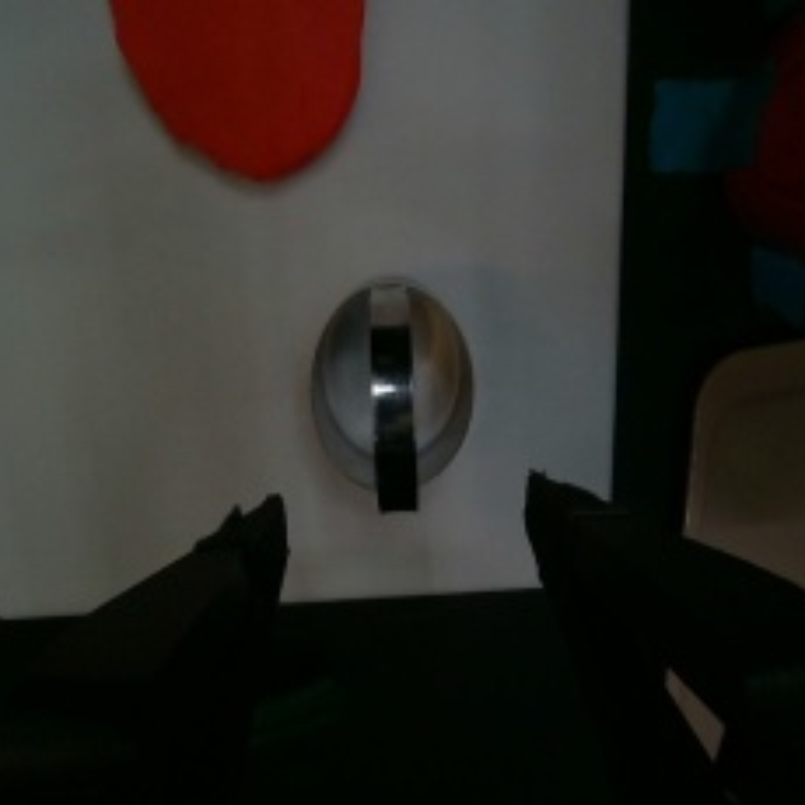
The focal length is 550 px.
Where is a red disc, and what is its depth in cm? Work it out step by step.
Position in the image: (257, 89)
Endpoints: (145, 91), (355, 91)
Size in the image = 355 - 145 = 210 px
Real size ≈ 7.7 cm
Depth = focal length × real size / size in the image = 550 × 7.7 / 210 = 20.2 cm
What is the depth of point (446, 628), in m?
0.248
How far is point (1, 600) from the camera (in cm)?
24.0
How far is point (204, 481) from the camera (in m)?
0.232
